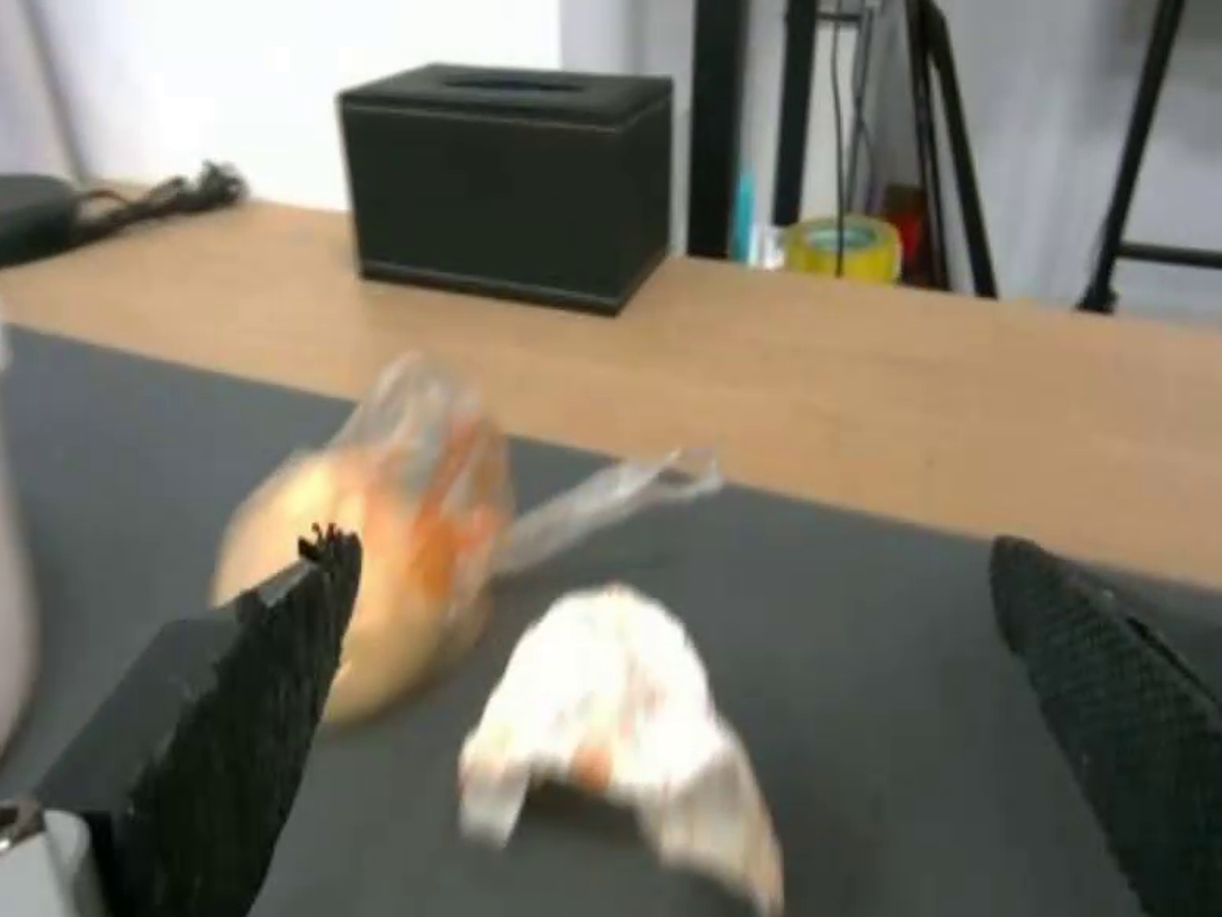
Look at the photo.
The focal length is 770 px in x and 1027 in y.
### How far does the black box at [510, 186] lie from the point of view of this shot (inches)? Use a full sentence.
Relative to the camera, the black box at [510, 186] sits at a depth of 18.9 in.

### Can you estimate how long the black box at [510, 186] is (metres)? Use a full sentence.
Measured along its longest side, the black box at [510, 186] is about 0.221 m.

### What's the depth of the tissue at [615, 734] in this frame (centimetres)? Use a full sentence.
The tissue at [615, 734] sits 19.8 cm from the camera.

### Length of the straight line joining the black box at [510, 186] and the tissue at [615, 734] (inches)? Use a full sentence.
The distance separating the black box at [510, 186] and the tissue at [615, 734] is roughly 14.1 in.

